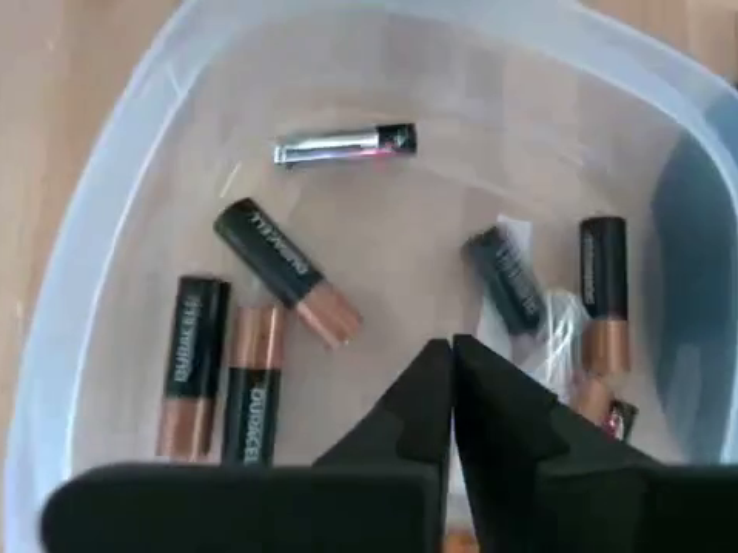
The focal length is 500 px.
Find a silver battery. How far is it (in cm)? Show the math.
Location: (384, 140)
Endpoints: (274, 151), (415, 138)
Size in pixels = √((415 - 274)² + (151 - 138)²) = 142 px
Physical size ≈ 4.6 cm
Depth = focal length × physical size / size in pixels = 500 × 4.6 / 142 = 16.2 cm
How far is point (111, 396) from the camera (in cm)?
15.2
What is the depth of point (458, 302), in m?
0.170
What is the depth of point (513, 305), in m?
0.161
